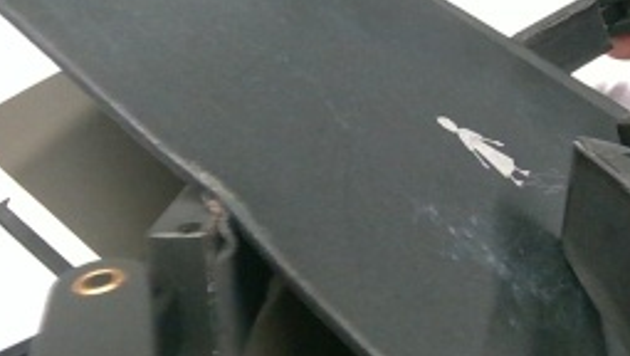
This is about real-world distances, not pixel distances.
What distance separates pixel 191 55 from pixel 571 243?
7.8cm

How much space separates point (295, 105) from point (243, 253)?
0.040m

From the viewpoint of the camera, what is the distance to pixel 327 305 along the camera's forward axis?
0.224 feet

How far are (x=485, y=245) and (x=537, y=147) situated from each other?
0.049 m

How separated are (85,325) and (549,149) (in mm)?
112

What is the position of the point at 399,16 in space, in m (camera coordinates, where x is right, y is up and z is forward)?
(0.026, 0.050, 0.159)

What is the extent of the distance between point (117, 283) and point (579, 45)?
0.187 m

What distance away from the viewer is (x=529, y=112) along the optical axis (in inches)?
5.58

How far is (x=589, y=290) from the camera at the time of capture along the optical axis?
3.32 inches

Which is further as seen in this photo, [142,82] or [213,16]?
[213,16]

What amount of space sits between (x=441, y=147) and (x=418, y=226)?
0.053 ft

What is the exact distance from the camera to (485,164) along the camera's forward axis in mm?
105

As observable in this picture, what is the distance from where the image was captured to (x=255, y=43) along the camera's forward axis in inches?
4.59

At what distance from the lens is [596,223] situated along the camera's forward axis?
0.081m

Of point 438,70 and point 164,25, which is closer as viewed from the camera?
point 164,25

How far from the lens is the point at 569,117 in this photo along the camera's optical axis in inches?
5.87

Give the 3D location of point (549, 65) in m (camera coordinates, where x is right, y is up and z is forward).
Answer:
(0.080, 0.038, 0.172)

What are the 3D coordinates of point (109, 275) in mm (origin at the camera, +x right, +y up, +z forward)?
(-24, -12, 68)

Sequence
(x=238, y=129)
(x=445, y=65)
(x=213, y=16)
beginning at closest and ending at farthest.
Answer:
1. (x=238, y=129)
2. (x=213, y=16)
3. (x=445, y=65)

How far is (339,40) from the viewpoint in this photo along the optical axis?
0.394 feet

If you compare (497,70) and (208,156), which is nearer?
(208,156)

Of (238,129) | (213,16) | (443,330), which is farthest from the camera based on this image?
(213,16)

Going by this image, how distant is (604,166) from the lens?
0.079 metres
